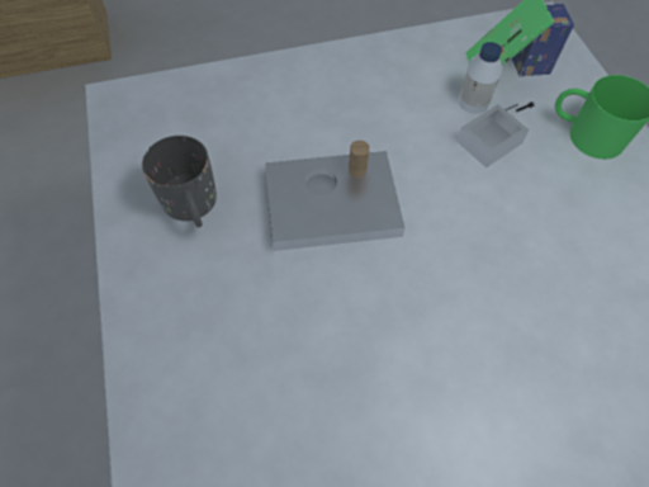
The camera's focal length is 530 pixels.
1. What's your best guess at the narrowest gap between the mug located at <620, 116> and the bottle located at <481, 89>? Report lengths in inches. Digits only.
3.5
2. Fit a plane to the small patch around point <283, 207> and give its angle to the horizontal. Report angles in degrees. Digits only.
0
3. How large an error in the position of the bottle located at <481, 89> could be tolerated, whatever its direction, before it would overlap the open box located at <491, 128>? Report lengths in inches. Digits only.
0.7
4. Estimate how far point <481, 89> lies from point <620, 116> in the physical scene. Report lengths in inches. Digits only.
8.8
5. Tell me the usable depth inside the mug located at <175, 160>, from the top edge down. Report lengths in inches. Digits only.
3.0
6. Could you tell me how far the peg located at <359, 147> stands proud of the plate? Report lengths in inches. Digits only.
1.9
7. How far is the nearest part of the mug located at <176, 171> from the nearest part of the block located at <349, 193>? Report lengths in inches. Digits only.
2.9
